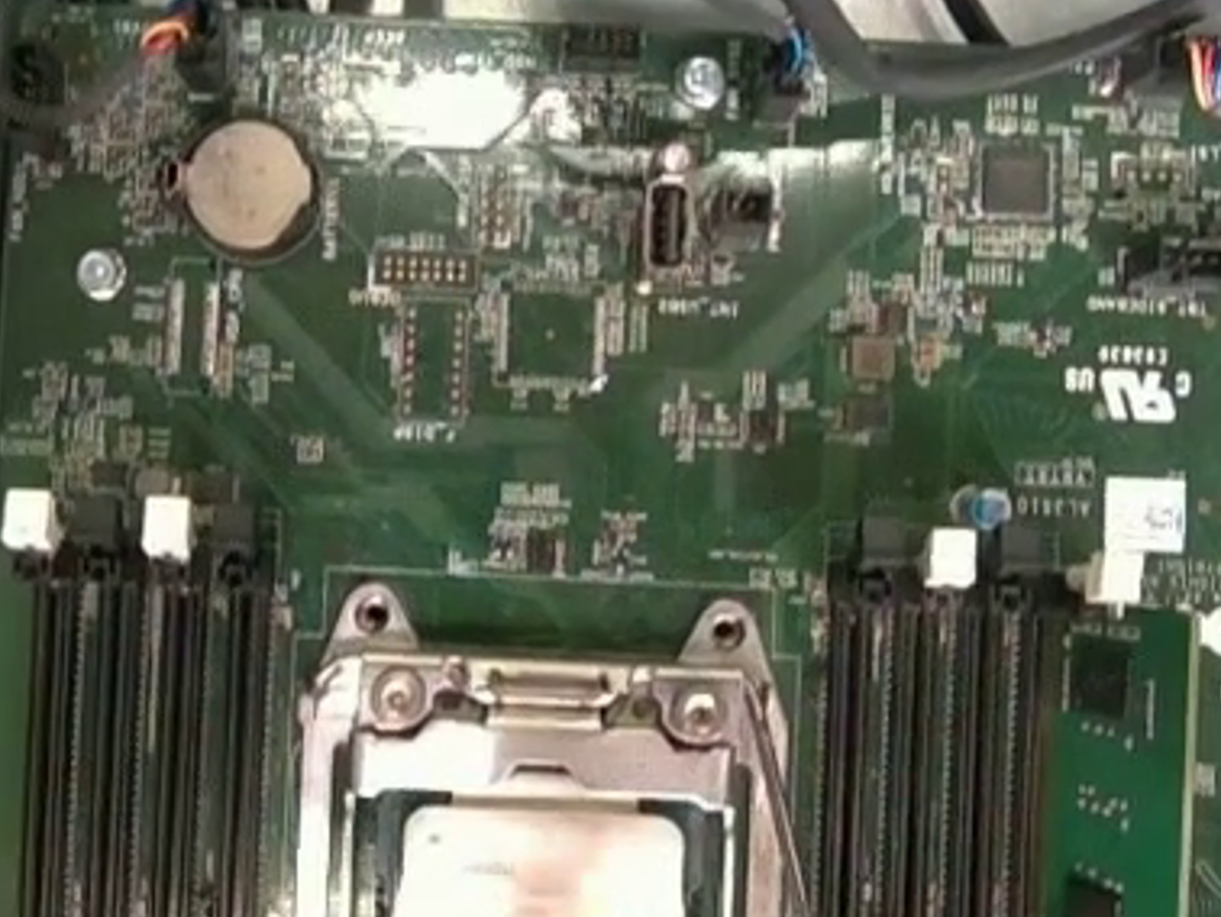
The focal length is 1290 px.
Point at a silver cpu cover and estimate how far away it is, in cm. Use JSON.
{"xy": [492, 795], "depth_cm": 19.5}
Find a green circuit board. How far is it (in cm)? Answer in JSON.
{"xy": [492, 408], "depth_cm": 20.4}
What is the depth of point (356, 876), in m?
0.199
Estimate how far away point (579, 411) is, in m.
0.204
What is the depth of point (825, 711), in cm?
20.1
